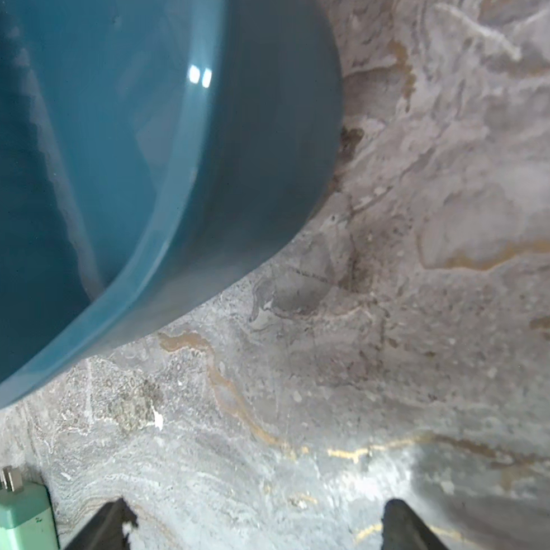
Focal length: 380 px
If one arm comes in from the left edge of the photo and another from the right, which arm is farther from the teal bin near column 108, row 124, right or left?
right

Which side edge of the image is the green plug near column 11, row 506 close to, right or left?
left

